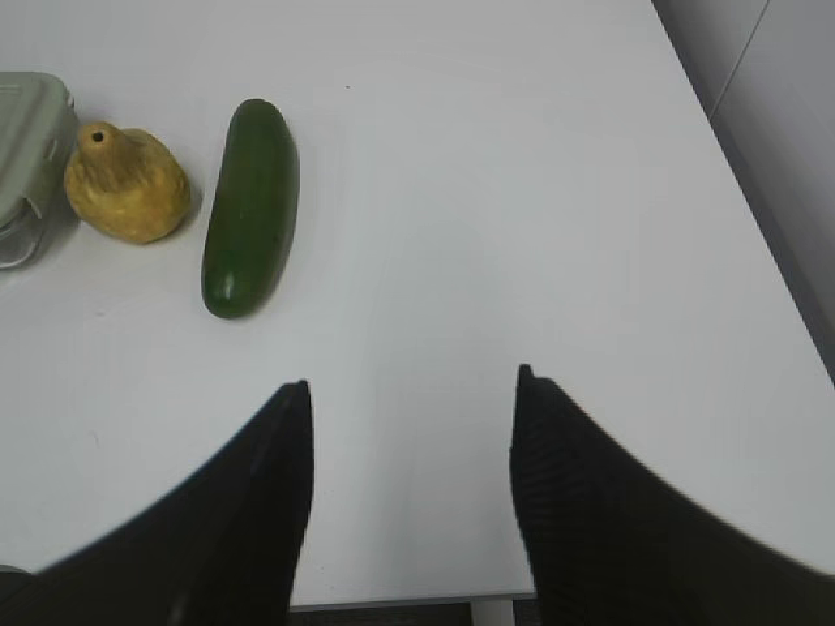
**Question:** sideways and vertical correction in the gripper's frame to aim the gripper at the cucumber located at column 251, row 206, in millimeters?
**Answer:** Move the gripper 96 mm left and 45 mm down.

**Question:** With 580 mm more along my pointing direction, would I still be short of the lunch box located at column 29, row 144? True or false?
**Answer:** false

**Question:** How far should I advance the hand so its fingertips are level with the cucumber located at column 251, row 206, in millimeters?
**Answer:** About 289 mm, forward only.

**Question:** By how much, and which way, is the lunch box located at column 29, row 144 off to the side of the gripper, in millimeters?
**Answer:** Estimate: 229 mm left.

